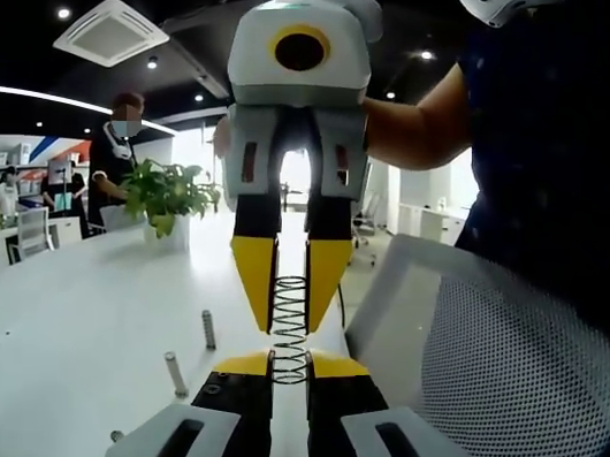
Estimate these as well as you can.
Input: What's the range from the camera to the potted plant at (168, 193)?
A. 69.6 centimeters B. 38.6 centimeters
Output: A
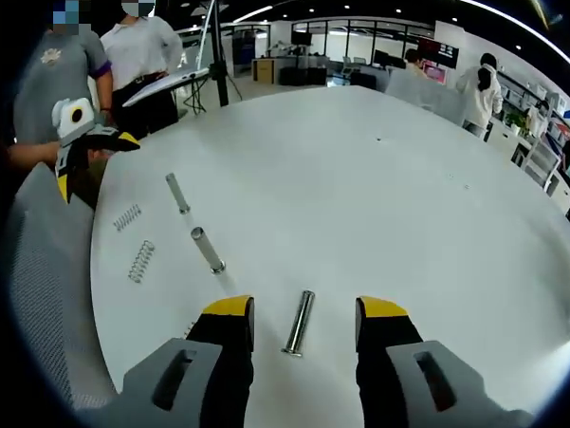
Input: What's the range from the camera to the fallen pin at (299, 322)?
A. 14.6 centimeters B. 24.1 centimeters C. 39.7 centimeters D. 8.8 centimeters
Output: A
